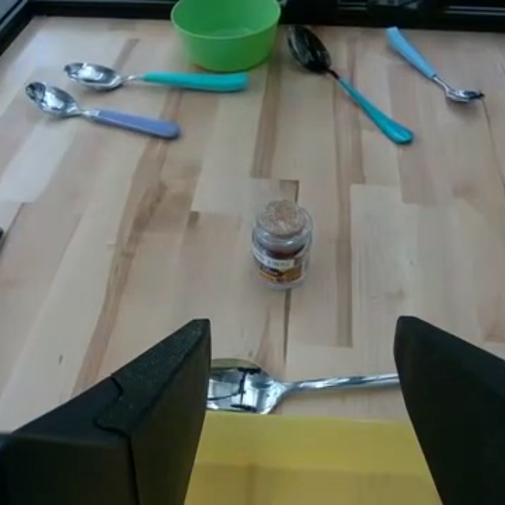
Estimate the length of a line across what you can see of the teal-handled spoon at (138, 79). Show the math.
True size ≈ 19.0 cm
Edges: (67, 74), (246, 87)
Size in pixels = √((246 - 67)² + (87 - 74)²) = 179 px
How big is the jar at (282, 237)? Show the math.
True size ≈ 6.2 cm
Edges: (282, 201), (282, 288)
Size in pixels = 288 - 201 = 87 px
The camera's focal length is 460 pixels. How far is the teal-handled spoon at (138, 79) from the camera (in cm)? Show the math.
Depth = focal length × true size / size in pixels = 460 × 19.0 / 179 = 48.8 cm
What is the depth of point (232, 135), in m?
0.433
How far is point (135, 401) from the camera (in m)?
0.066
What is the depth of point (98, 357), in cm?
29.7
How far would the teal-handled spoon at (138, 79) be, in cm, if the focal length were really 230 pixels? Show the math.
Depth = focal length × true size / size in pixels = 230 × 19.0 / 179 = 24.4 cm
